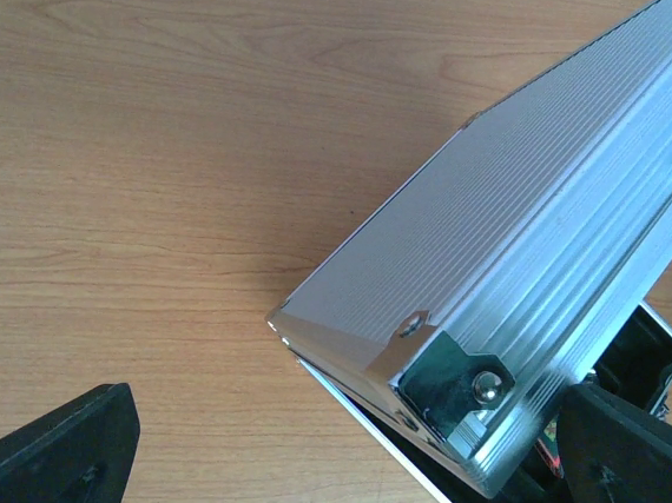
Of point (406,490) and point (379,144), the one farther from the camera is point (379,144).
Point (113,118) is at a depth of 33.0 centimetres.
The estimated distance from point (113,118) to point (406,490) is 33.0 centimetres.
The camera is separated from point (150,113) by 33.5 centimetres.
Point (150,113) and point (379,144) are 17.1 centimetres apart.
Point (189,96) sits 34.2 centimetres from the camera.
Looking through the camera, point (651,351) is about 33.8 centimetres away.
